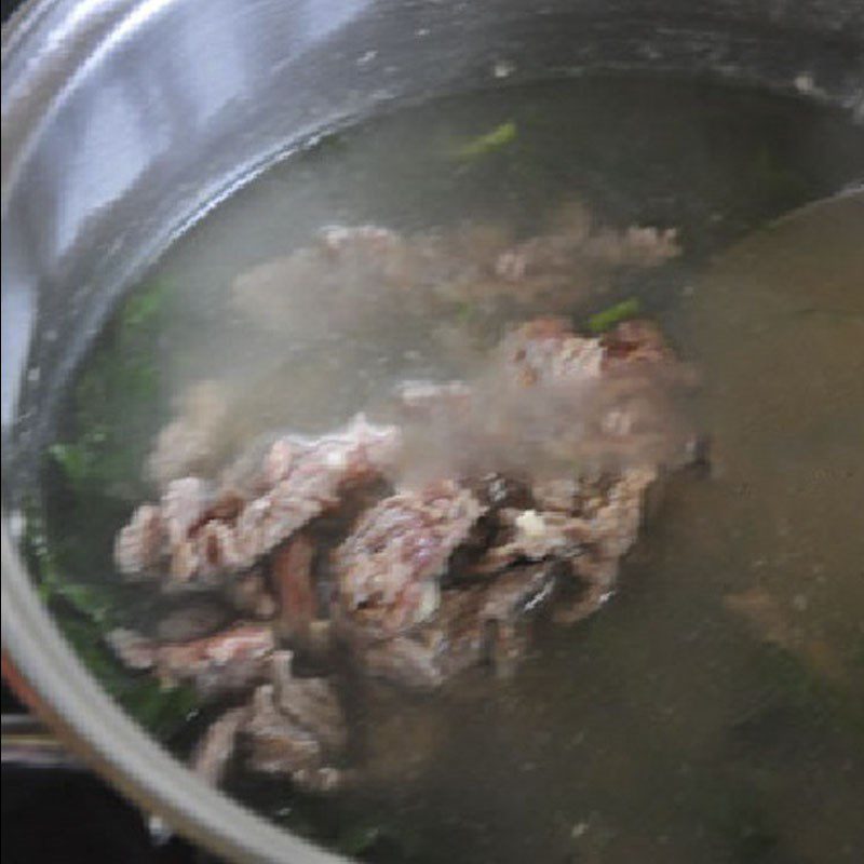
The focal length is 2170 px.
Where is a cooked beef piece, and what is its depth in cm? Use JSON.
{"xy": [253, 521], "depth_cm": 44.8}
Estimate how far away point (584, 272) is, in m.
0.511
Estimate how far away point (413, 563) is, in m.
0.441
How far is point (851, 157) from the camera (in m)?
0.540
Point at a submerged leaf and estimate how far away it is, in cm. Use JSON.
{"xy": [488, 142], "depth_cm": 54.8}
